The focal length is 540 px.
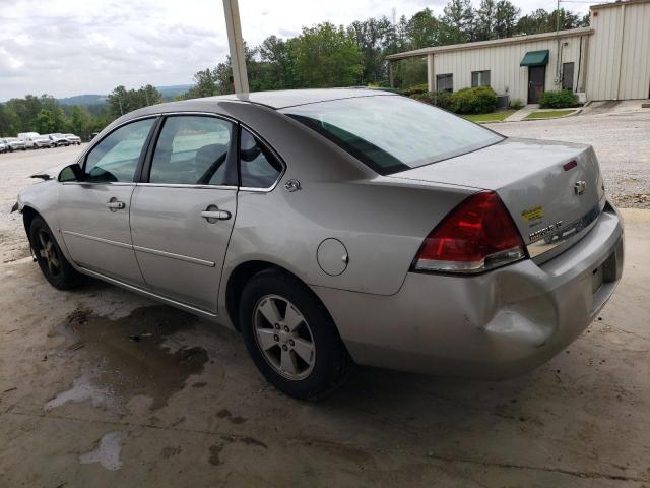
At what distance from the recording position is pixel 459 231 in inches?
81.7

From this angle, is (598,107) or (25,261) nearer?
(25,261)

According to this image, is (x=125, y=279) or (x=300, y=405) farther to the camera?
(x=125, y=279)

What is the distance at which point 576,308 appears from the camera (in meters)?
2.27

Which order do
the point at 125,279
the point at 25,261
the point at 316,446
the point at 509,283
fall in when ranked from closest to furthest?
1. the point at 509,283
2. the point at 316,446
3. the point at 125,279
4. the point at 25,261

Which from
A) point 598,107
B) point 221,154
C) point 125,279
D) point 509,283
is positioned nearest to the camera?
point 509,283

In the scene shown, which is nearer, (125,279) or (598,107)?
(125,279)

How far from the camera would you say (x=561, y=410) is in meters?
2.60

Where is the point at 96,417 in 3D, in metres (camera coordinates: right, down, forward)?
(-1.21, 0.92, 2.87)

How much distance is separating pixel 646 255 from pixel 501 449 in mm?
2862

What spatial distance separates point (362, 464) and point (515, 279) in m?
1.04

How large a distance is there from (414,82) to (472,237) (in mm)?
50890

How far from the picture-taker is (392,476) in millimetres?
2262

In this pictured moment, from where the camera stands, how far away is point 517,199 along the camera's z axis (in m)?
2.16

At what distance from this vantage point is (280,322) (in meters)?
2.73

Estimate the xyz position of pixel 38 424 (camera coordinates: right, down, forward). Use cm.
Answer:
(-151, 95, 285)

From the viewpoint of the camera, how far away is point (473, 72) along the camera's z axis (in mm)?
30062

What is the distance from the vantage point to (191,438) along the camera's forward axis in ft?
8.61

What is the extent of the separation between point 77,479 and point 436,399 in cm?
174

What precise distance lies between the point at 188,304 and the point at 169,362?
418 mm

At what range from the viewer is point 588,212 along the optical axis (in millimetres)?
2584

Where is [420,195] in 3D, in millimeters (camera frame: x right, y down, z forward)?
(387, -195, 2180)

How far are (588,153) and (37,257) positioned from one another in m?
4.61
